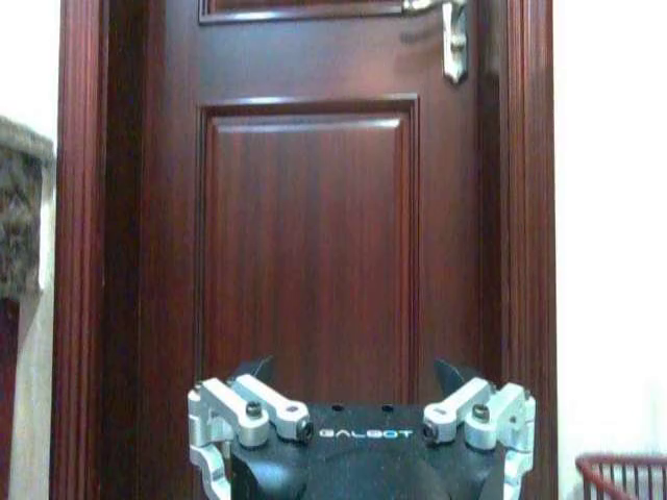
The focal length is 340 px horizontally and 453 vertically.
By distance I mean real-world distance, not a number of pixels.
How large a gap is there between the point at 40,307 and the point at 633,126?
3.341ft

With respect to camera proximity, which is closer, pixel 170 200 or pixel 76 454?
pixel 76 454

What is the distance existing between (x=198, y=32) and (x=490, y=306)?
701 millimetres

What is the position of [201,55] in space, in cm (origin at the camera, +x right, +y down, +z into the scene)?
(-28.2, -30.7, 69.9)

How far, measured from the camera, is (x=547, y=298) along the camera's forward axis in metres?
0.521

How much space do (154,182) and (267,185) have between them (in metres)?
0.236

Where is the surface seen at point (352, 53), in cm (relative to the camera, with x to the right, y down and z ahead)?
(2.9, -29.9, 67.6)

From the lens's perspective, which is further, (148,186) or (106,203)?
(148,186)

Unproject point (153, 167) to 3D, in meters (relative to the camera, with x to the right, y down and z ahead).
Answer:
(-0.380, -0.133, 0.696)

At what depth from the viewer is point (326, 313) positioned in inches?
26.36

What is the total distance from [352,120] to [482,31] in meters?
0.271

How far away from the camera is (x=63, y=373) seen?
22.63 inches

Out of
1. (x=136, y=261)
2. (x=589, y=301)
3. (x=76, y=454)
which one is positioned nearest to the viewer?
(x=589, y=301)

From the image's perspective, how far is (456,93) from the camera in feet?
2.147

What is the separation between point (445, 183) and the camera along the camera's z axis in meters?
0.651

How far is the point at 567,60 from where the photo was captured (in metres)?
0.549

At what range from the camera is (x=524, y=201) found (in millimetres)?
535

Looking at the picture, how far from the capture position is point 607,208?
53.3cm

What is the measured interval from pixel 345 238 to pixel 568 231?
37.7cm

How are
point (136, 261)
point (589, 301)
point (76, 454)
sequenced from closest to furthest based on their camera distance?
1. point (589, 301)
2. point (76, 454)
3. point (136, 261)

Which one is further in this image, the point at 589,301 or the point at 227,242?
the point at 227,242

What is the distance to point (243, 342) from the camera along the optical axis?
0.683 metres

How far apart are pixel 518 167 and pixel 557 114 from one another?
0.311 feet
